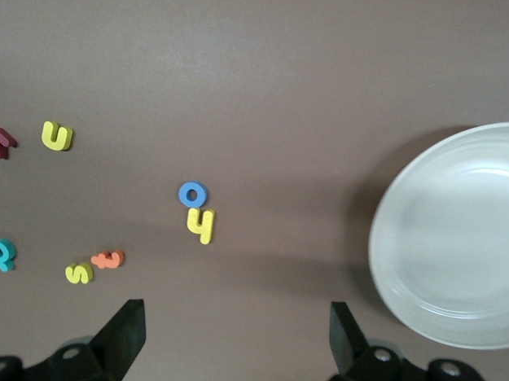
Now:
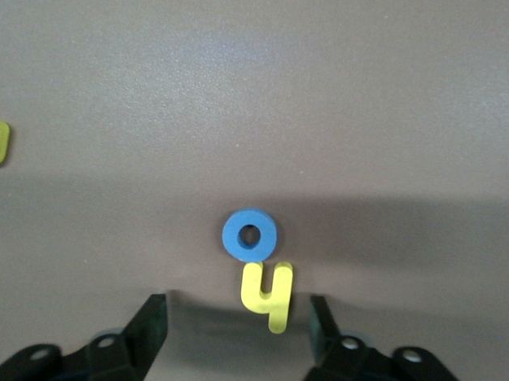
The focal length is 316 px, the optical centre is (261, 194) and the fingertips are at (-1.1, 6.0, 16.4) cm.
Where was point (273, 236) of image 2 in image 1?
[204, 196]
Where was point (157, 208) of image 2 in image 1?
[147, 177]
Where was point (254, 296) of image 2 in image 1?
[193, 224]
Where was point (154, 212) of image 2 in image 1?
[145, 180]
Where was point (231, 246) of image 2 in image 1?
[183, 199]
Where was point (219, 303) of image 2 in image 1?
[175, 225]
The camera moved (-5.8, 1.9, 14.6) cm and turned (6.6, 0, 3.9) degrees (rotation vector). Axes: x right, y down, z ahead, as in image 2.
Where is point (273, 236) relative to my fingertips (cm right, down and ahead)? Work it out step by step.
In image 1: (204, 196)
Lens distortion: small
Corrected for the turn = (204, 196) rotated by (-6.6, 0, -3.9) degrees = (205, 236)
Shift in x = 205 - 273 = -68 px
Pixels from centre = 205 - 261 = -56 px
Depth = (focal length * move right - pixels from centre * move ahead) / shift = (316 * (-5.8) - (-56) * 14.6) / (-68) = (-1832.8 - (-817.6)) / (-68) = -1015.2 / (-68) = 14.9 cm
Right of the camera = (x - centre x) * depth / focal length = (273 - 261) * 14.9 / 316 = 0.6 cm
Down from the camera = (y - centre y) * depth / focal length = (236 - 194) * 14.9 / 316 = 2.0 cm
From the fingertips = (right, down, depth) - fingertips = (0.6, 2.0, 14.9) - (-1.1, 6.0, 16.4) = (1.7, -4.0, -1.5) cm
Between the fingers? no
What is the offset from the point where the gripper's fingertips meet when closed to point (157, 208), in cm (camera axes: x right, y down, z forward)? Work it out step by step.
In image 1: (147, 177)
Lens distortion: small
Corrected for the turn = (147, 177) rotated by (-6.6, 0, -3.9) degrees = (147, 221)
Shift in y = 221 - 208 = 13 px
Pixels from centre = 221 - 194 = 27 px
Depth = (focal length * move down - pixels from centre * move ahead) / shift = (316 * 1.9 - 27 * 14.6) / 13 = (600.4 - 394.2) / 13 = 206.2 / 13 = 15.9 cm
Right of the camera = (x - centre x) * depth / focal length = (157 - 261) * 15.9 / 316 = -5.2 cm
Down from the camera = (y - centre y) * depth / focal length = (208 - 194) * 15.9 / 316 = 0.7 cm
From the fingertips = (right, down, depth) - fingertips = (-5.2, 0.7, 15.9) - (-1.1, 6.0, 16.4) = (-4.1, -5.3, -0.5) cm
Between the fingers? no
